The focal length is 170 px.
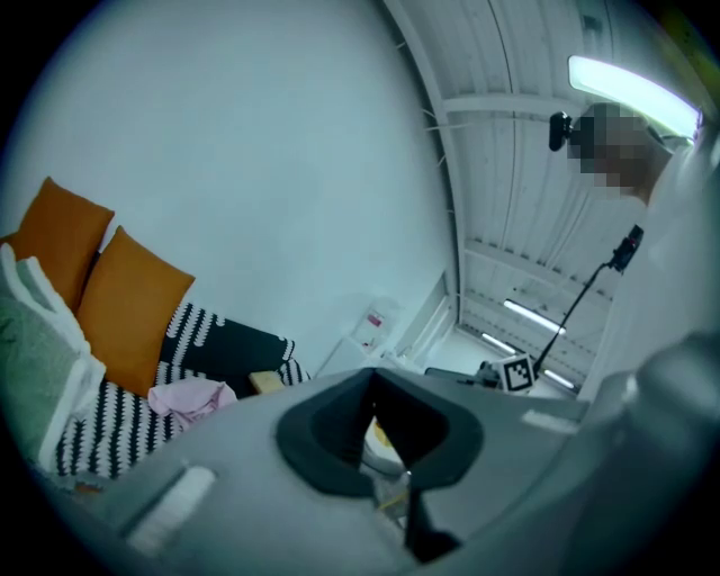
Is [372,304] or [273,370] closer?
[273,370]

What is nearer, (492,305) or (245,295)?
(245,295)

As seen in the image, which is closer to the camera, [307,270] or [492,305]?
[307,270]

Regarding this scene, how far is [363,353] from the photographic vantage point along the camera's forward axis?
1.549 m

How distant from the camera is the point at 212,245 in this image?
71.1cm

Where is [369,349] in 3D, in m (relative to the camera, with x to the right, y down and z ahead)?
(0.069, 0.612, 1.622)

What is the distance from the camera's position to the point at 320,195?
1.019 m

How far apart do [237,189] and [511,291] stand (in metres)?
4.113

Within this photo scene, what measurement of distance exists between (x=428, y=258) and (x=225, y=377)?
8.393 ft

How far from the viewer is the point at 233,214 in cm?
72.8

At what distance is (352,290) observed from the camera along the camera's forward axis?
1572 mm

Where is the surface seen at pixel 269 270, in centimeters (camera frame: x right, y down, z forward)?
(-59.1, -10.9, 99.7)

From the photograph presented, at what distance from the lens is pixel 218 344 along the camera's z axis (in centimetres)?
83.2

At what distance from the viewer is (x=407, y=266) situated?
2054 millimetres

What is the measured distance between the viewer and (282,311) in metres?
1.164

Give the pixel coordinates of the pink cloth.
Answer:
[191,396]

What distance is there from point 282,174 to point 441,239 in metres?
2.307

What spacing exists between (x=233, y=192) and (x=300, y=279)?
690 millimetres
